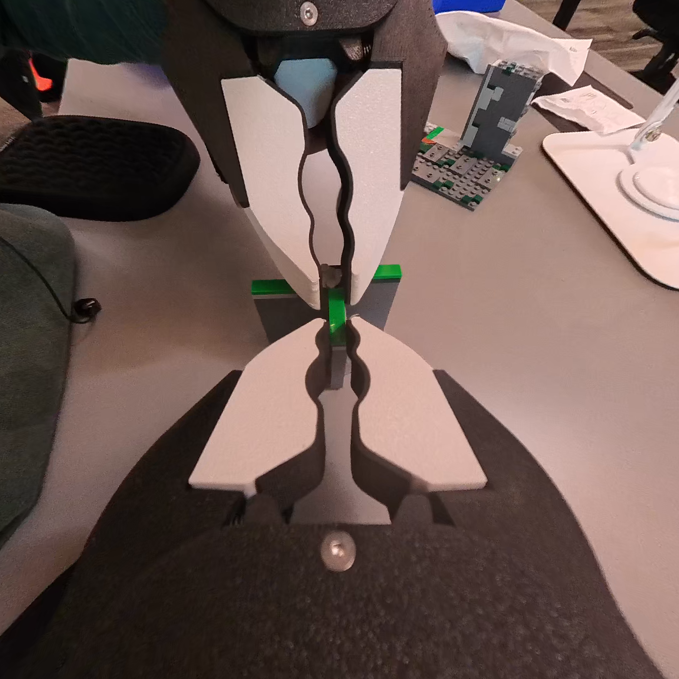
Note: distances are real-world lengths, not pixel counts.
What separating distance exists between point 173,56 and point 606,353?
29.9 centimetres

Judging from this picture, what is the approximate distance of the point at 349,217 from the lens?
0.13 meters

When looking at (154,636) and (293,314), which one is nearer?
(154,636)

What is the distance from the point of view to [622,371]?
215 millimetres

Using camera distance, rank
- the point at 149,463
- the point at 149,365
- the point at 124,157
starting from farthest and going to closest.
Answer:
1. the point at 124,157
2. the point at 149,365
3. the point at 149,463

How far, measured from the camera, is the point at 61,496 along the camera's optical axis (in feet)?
0.55

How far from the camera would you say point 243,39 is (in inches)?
4.05

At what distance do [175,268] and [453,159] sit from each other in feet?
0.97

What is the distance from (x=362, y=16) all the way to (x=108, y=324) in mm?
233

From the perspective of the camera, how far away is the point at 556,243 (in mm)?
273

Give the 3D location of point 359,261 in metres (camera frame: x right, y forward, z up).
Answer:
(0.009, 0.136, 0.035)

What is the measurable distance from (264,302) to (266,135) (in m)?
0.07

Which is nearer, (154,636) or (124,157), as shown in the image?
(154,636)

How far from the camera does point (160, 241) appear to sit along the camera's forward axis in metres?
0.26

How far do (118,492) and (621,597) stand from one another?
236 millimetres

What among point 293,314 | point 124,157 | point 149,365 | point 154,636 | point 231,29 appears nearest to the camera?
point 154,636

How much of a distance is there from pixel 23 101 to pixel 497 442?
1.40 metres

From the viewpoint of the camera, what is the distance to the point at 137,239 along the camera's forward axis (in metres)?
0.26

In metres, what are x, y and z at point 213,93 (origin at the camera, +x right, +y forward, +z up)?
(-0.044, 0.104, 0.086)

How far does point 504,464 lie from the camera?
0.221 ft

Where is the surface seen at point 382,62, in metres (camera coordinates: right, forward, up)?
(0.016, 0.109, 0.101)

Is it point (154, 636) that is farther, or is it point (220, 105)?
point (220, 105)

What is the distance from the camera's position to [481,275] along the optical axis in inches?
9.94
